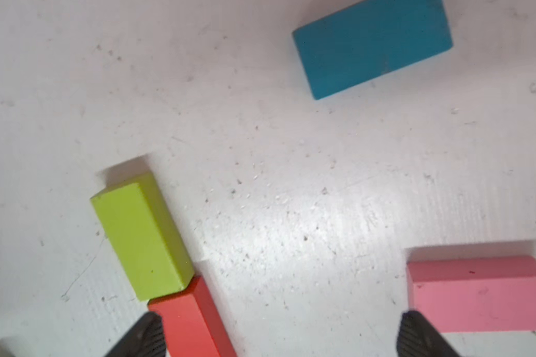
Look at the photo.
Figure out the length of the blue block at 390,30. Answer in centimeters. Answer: Roughly 6.0 cm
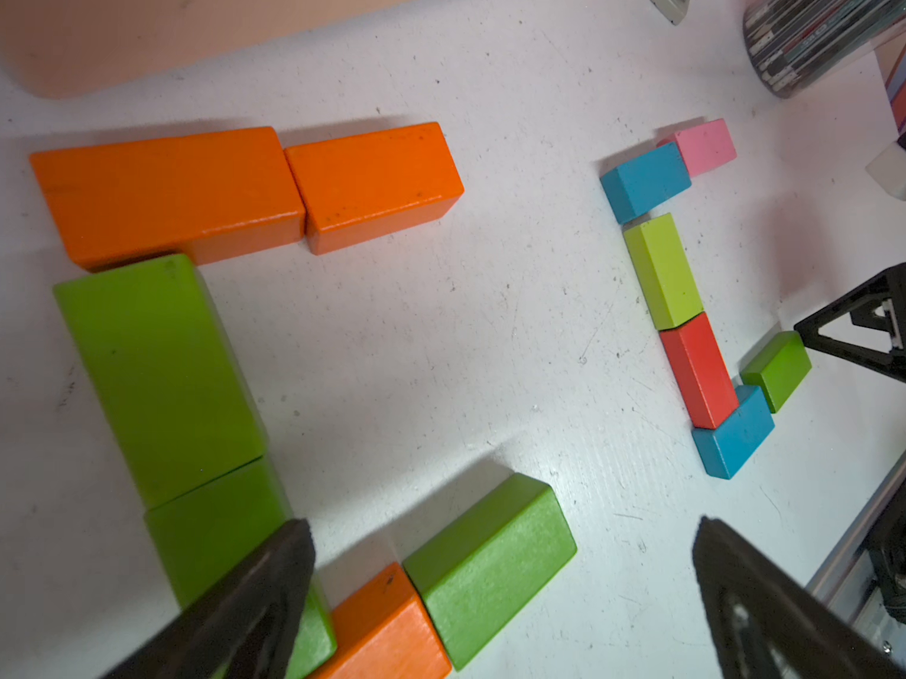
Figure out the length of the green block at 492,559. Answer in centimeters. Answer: Roughly 5.8 cm
